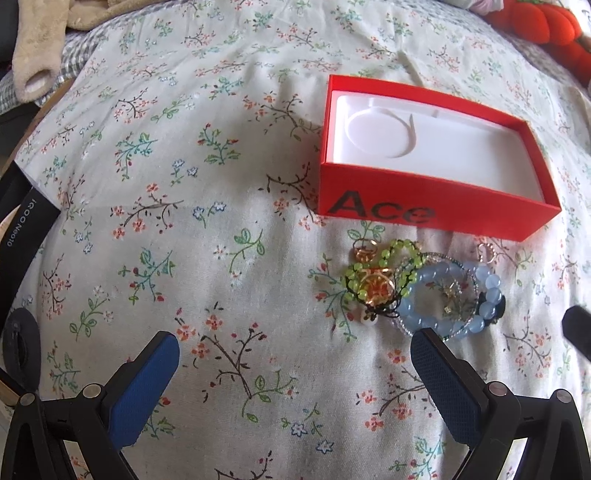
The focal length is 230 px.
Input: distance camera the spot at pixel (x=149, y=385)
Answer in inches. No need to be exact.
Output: about 3 inches
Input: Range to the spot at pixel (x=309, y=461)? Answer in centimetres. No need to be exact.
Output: about 12 centimetres
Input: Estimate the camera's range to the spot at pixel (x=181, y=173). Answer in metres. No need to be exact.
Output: about 0.20 metres
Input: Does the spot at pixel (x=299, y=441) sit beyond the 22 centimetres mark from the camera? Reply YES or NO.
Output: NO
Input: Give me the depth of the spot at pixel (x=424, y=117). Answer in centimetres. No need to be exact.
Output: about 18 centimetres
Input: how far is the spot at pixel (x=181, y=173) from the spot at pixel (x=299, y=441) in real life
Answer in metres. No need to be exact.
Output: about 0.21 metres
